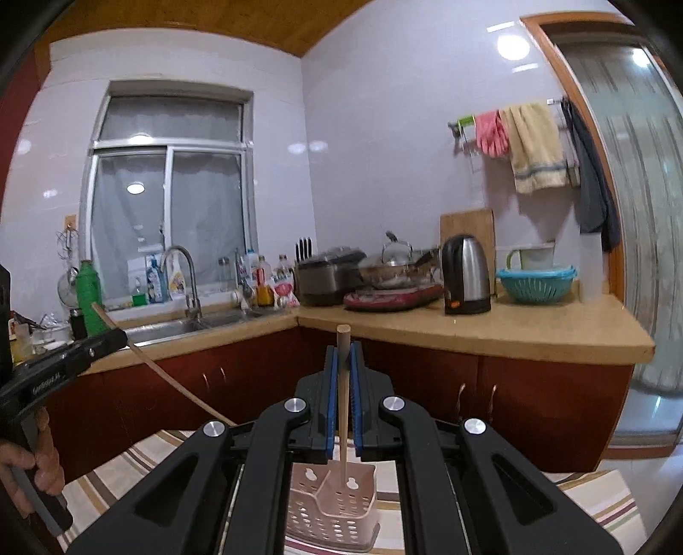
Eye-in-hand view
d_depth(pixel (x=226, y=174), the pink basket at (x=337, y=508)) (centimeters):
128
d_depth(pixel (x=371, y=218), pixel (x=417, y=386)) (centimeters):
79
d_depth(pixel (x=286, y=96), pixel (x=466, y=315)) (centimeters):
93
